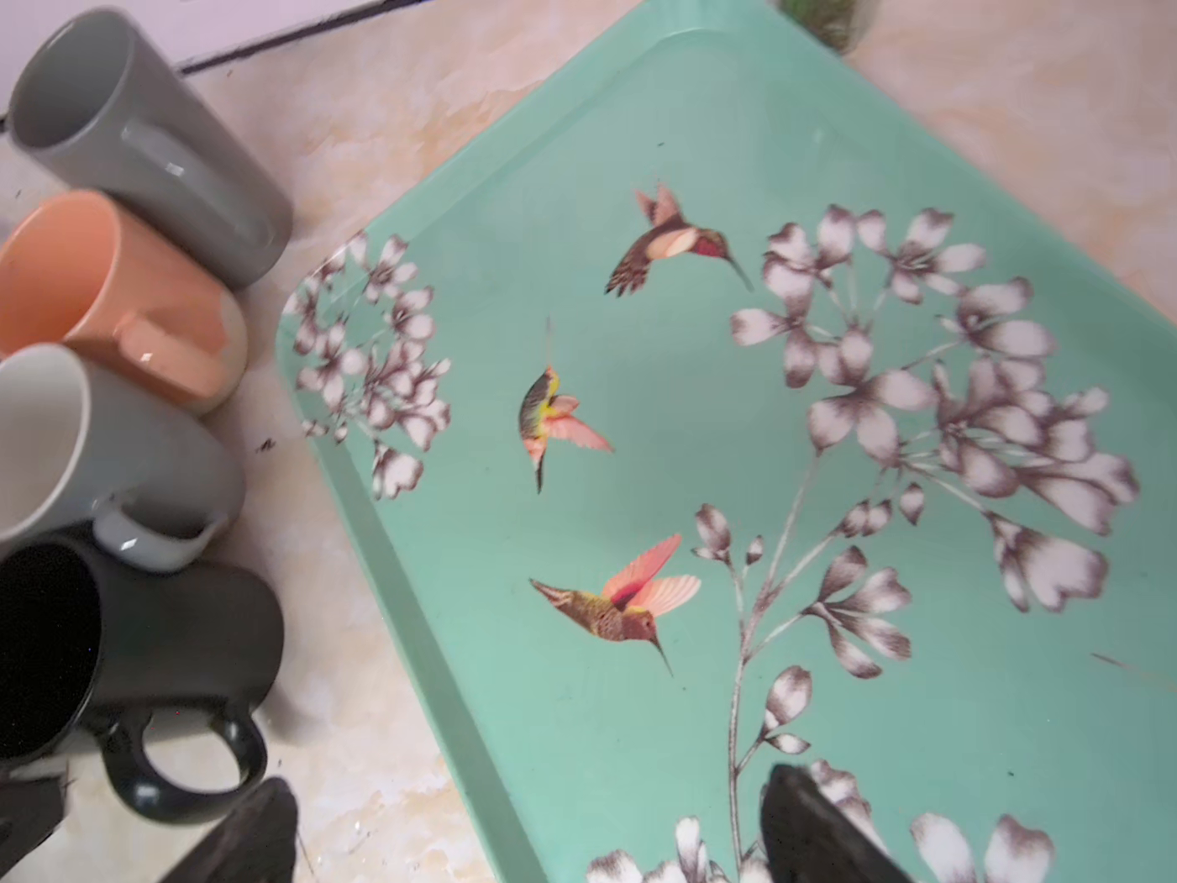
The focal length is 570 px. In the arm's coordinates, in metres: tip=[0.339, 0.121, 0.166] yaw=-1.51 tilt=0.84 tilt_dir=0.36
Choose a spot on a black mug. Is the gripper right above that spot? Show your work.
Black mug: pixel (109, 645)
Where the gripper would land: (634, 729)
Offset right in the picture ≈ -0.173 m
Offset up in the picture ≈ 0.031 m
Picture right, in the arm's axes = (cos(yaw), sin(yaw)) = (cos(-1.51), sin(-1.51)) = (0.061, -0.998)
Picture up, in the arm's axes = (-sin(yaw), cos(yaw)) = (0.998, 0.061)
Move = offset right × picture right + offset up × picture up = -0.173 × (0.061, -0.998) + 0.031 × (0.998, 0.061) = (0.020, 0.175) m
Goal = tip + move = (0.339, 0.121) + (0.020, 0.175) = (0.359, 0.296) m
Length of the move = √(0.020² + 0.175²) = 0.176 m
Lined up (within 0.02 m)? 0.176 ≥ 0.02, so no
